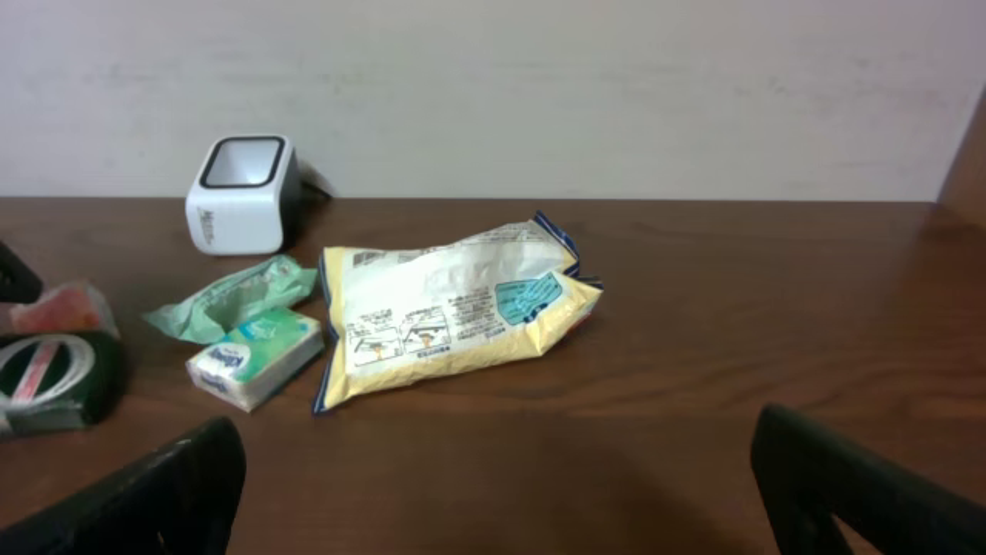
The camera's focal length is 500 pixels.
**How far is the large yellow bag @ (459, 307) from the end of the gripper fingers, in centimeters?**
It's 23.8 cm.

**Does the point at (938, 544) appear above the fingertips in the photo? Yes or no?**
No.

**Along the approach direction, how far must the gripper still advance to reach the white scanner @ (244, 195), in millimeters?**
Roughly 379 mm.

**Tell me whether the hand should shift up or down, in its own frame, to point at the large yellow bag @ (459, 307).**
Go down.

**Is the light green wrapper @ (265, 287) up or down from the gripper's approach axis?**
Shift down.

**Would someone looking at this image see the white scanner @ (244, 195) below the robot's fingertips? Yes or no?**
No.

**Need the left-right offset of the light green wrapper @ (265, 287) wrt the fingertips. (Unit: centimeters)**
17.7 cm left.

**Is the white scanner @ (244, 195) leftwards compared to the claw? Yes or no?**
yes

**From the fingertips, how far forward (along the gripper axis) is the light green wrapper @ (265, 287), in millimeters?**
280 mm ahead.

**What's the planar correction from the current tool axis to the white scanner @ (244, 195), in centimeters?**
Shift 23.0 cm left and 5.3 cm down.

